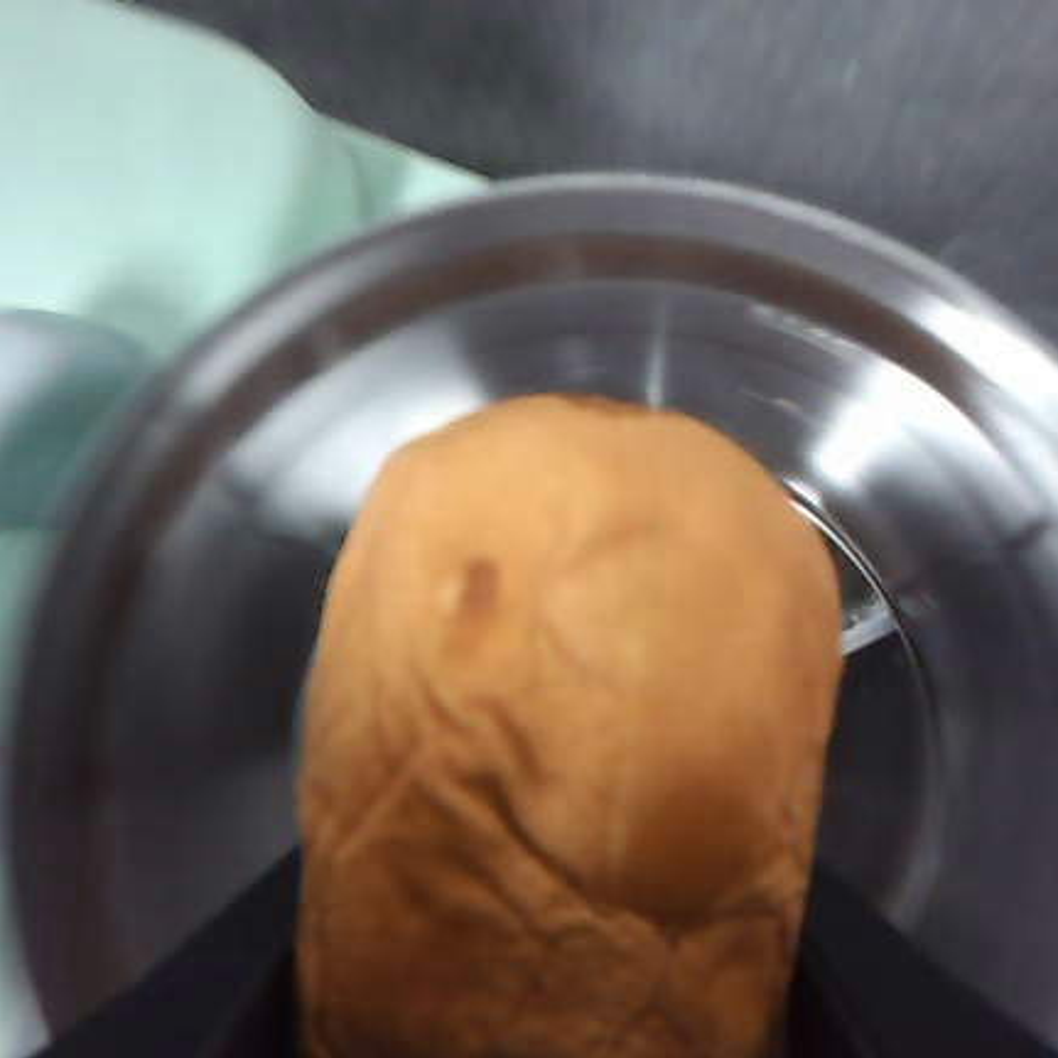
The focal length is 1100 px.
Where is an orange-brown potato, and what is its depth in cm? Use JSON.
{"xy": [570, 698], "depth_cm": 7.8}
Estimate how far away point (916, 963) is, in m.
0.086
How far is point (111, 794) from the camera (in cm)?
15.1
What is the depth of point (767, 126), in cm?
27.7
